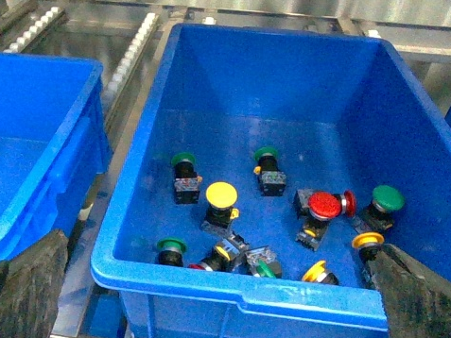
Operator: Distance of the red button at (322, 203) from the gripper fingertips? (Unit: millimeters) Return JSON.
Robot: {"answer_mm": 440}
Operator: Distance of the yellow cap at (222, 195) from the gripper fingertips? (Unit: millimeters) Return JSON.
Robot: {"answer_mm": 408}
